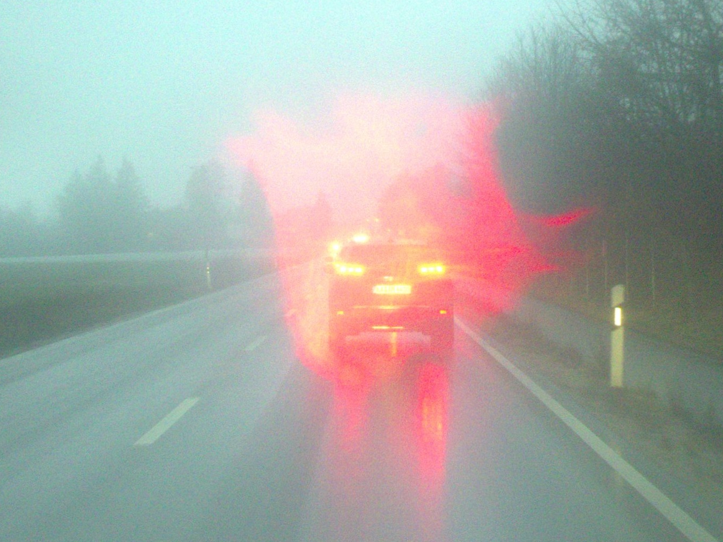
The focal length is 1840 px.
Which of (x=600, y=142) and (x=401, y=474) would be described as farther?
(x=600, y=142)

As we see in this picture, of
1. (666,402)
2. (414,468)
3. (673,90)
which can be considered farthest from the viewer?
(673,90)

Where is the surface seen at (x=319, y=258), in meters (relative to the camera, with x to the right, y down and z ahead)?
(-0.55, -0.16, 24.45)

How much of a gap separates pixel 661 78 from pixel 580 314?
3411cm

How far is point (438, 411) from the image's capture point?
24490 millimetres

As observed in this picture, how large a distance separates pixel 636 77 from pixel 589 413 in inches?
1417

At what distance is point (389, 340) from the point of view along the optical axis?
24631 millimetres

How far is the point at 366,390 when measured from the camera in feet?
80.6

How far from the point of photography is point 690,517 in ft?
33.7

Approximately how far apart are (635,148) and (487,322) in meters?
27.8

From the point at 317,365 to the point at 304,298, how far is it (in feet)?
2.96

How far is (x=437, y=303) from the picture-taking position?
24.5 metres

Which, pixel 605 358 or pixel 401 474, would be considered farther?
pixel 401 474

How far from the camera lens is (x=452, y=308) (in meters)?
24.6

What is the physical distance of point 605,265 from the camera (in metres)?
19.2

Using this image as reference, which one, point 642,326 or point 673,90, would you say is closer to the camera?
point 642,326

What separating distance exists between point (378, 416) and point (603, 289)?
19.7ft

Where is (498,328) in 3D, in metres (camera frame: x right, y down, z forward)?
(1.82, 0.76, 24.44)

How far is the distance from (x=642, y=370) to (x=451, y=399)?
5630 mm

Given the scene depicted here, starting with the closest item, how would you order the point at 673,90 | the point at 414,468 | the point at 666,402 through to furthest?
1. the point at 666,402
2. the point at 414,468
3. the point at 673,90

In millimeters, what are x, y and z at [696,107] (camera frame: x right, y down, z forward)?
(9654, -4670, 52731)

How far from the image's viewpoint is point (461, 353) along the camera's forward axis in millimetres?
24483

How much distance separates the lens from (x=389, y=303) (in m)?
24.4
